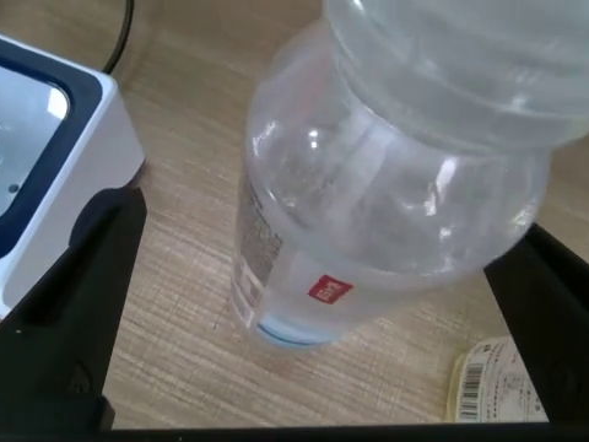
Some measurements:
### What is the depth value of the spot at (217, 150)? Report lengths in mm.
235 mm

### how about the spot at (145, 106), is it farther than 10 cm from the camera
yep

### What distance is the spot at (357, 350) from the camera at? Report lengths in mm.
208 mm

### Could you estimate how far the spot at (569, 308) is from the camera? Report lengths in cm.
8.0 cm

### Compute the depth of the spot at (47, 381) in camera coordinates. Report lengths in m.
0.063 m

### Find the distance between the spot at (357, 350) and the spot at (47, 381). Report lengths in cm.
16.7 cm

